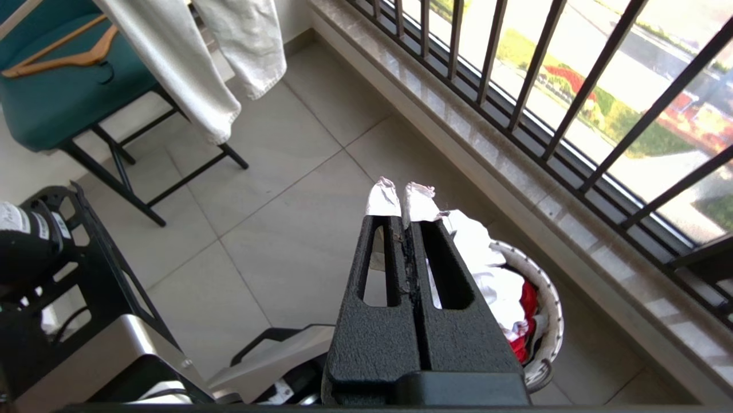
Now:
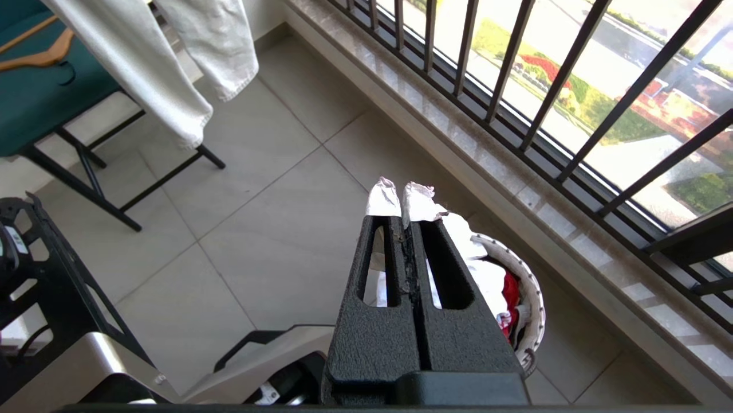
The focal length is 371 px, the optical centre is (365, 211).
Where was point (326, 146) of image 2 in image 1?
[347, 150]
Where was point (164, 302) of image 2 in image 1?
[184, 296]
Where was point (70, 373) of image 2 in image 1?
[105, 351]
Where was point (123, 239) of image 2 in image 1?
[149, 233]
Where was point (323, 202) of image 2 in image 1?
[342, 205]
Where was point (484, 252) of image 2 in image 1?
[503, 260]
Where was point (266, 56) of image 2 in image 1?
[293, 60]
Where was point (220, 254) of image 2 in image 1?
[240, 252]
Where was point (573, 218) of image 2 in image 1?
[595, 230]
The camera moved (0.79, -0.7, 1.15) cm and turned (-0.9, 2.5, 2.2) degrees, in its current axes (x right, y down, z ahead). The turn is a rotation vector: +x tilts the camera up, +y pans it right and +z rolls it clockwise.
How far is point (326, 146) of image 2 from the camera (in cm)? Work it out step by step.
Same point in image 1: (347, 150)
Lens distortion: small
With the camera's turn undone = (347, 150) rotated by (0.9, -2.5, -2.2) degrees = (328, 145)
Parallax in x = 328 − 326 = 2 px, too small to triangulate
Depth ≈ 127.1 cm
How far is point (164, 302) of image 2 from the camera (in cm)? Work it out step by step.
Same point in image 1: (184, 296)
Lens distortion: small
With the camera's turn undone = (184, 296) rotated by (0.9, -2.5, -2.2) degrees = (168, 299)
Parallax in x = 168 − 164 = 4 px, too small to triangulate
Depth ≈ 119.5 cm
